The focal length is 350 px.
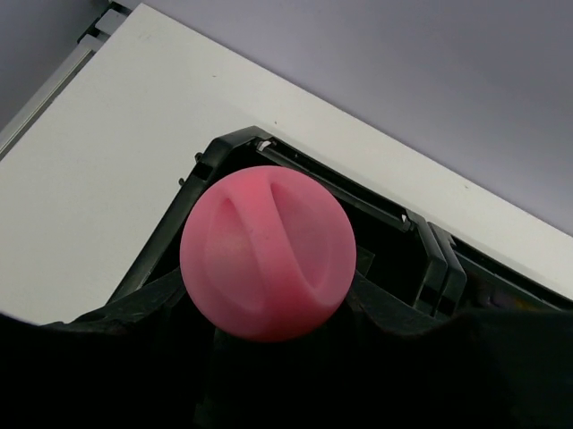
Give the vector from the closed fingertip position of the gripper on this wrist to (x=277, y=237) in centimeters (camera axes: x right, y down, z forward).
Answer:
(0.4, -1.2, -7.0)

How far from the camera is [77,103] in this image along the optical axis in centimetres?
23.5

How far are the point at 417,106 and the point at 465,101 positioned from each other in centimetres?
3.0

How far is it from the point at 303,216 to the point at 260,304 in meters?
0.02

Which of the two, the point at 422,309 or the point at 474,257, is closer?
the point at 422,309

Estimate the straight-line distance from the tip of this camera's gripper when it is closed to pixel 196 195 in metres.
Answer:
0.04

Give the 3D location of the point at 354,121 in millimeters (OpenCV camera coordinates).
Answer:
(50, -72, 260)

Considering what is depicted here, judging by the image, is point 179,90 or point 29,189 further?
point 179,90

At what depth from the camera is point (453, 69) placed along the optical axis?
0.19m

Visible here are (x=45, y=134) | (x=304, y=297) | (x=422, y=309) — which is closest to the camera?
(x=304, y=297)

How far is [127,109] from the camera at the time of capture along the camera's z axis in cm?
23.8

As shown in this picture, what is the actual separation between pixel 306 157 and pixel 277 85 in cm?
8.3

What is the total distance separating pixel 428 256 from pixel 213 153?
107mm

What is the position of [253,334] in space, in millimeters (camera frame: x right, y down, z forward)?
(-8, 27, 81)

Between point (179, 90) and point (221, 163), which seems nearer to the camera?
point (221, 163)

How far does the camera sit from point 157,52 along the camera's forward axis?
0.830 ft

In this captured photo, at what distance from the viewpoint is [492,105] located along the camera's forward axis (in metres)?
0.20

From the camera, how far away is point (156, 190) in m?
0.23

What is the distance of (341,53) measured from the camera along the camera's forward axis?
0.713 ft

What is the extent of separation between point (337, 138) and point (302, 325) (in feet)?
0.64

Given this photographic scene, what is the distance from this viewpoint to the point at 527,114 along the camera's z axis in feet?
0.63

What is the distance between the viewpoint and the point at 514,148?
8.54 inches

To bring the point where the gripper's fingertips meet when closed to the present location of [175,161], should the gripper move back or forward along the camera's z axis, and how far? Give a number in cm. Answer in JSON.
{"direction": "forward", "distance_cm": 8.3}

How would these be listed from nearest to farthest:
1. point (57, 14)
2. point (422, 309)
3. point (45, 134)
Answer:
point (422, 309) < point (45, 134) < point (57, 14)

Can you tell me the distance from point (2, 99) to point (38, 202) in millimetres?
89

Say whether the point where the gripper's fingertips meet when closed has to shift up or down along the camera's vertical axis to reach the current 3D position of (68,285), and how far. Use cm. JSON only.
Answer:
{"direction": "down", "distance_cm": 2.3}

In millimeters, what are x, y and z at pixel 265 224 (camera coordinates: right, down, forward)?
(-5, 2, 81)
